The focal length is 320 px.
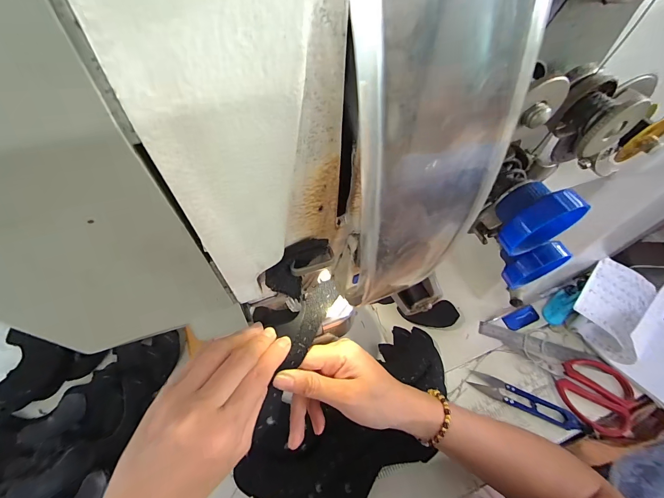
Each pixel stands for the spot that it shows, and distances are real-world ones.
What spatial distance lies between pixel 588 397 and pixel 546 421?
0.066m

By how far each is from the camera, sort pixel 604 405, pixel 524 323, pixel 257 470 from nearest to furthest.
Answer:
pixel 257 470
pixel 604 405
pixel 524 323

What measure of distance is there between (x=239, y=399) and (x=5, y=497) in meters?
0.347

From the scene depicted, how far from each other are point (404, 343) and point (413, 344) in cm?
1.1

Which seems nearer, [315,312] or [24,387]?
[315,312]

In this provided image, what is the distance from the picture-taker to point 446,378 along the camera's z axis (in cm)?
42.1

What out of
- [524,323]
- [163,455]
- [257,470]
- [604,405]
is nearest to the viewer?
[163,455]

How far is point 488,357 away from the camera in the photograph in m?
0.438

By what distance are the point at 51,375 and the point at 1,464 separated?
0.321 ft

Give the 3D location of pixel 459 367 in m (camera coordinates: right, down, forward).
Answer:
(0.170, 0.159, 0.430)

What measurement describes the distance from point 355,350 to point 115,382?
12.31 inches

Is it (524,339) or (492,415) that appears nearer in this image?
(492,415)

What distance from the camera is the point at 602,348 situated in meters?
0.433

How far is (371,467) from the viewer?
1.074 feet

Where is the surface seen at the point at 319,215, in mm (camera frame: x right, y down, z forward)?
(-5, -12, 117)

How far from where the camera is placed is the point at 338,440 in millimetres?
329

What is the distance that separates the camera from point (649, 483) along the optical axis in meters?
0.509

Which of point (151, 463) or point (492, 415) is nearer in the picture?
point (151, 463)

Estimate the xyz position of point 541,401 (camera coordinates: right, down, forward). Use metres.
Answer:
(0.259, 0.189, 0.399)

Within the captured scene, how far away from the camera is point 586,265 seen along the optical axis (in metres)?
0.447

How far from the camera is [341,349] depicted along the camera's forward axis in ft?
0.864

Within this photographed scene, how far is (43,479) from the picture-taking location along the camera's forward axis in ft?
1.091

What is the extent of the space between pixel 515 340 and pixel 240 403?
401 millimetres
